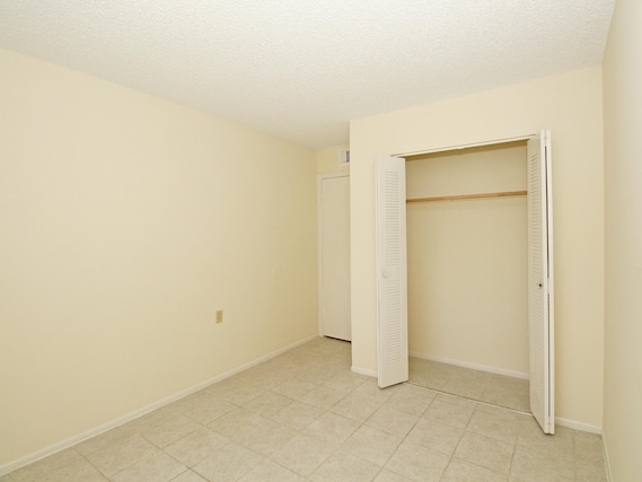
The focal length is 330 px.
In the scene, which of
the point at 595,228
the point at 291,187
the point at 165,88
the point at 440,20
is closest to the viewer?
the point at 440,20

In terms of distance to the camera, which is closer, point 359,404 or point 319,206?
point 359,404

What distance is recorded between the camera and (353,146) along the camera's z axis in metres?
3.30

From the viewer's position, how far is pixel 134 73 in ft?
7.82

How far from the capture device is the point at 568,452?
201 centimetres

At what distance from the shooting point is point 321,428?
239 centimetres

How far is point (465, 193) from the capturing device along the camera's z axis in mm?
3328

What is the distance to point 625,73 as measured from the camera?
1.45 meters

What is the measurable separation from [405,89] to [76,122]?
7.95 feet

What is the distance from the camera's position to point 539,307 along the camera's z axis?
87.9 inches

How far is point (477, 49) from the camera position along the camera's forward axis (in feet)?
6.57

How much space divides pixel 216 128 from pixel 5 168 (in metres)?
1.63

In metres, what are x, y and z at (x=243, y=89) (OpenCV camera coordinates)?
(-0.61, -1.20, 2.61)

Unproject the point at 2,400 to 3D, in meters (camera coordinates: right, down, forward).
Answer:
(-1.91, 0.96, 2.04)

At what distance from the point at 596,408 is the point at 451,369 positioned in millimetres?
1282

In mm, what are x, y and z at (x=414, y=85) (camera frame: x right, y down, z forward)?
(727, -1205, 2495)

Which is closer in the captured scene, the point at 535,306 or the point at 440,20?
the point at 440,20

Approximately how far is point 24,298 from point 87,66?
158 cm

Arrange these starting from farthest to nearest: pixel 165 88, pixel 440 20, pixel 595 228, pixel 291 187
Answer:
pixel 291 187 > pixel 165 88 > pixel 595 228 > pixel 440 20

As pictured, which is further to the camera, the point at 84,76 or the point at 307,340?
the point at 307,340

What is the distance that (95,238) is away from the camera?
244 centimetres

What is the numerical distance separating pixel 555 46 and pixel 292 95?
72.4 inches

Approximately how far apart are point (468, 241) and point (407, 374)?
1.49 m
